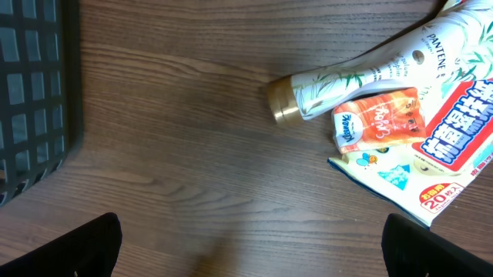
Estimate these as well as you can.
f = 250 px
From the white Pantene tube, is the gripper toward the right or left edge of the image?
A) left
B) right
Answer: A
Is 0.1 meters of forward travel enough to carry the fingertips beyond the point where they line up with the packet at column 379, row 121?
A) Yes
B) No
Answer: B
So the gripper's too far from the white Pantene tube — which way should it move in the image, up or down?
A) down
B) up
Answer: B
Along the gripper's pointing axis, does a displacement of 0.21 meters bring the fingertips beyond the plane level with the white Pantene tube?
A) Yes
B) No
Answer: A
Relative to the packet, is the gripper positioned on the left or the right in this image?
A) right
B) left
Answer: B
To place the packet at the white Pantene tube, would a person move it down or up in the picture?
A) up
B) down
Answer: A
